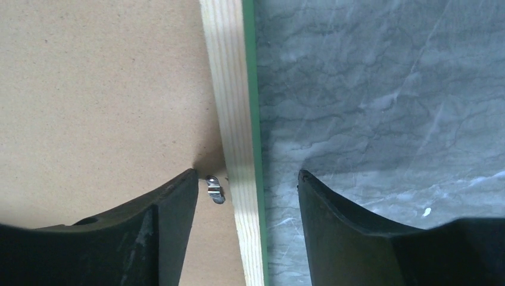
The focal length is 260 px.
- What distance is the metal clip from the camera at?
- 16.3 centimeters
- Quick one: is the metal clip leftward of the tool tip?
- yes
